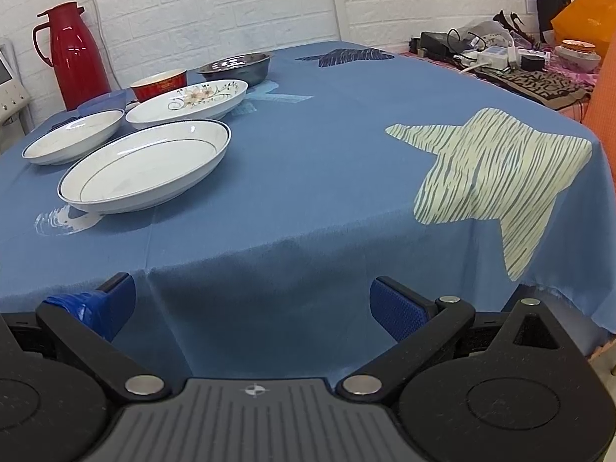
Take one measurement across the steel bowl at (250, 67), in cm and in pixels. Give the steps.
Actual span ≈ 10.8 cm
Opposite edges: (207, 78), (268, 66)
Span in the image = √((268 - 207)² + (78 - 66)²) = 62 px
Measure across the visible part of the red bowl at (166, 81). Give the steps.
Actual span ≈ 9.5 cm
Opposite edges: (134, 93), (186, 74)
Span in the image = √((186 - 134)² + (93 - 74)²) = 55 px
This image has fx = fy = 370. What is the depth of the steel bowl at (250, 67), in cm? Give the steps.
Distance = focal length × actual span / span in the image = 370 × 10.8 / 62 = 64.5 cm
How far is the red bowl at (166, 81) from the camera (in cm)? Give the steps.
Distance = focal length × actual span / span in the image = 370 × 9.5 / 55 = 63.9 cm
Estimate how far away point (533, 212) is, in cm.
24.6
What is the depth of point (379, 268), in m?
0.24
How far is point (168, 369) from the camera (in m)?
0.25
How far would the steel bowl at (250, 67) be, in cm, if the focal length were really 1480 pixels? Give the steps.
Distance = focal length × actual span / span in the image = 1480 × 10.8 / 62 = 257.8 cm
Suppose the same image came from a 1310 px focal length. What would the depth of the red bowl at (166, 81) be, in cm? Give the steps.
Distance = focal length × actual span / span in the image = 1310 × 9.5 / 55 = 226.3 cm
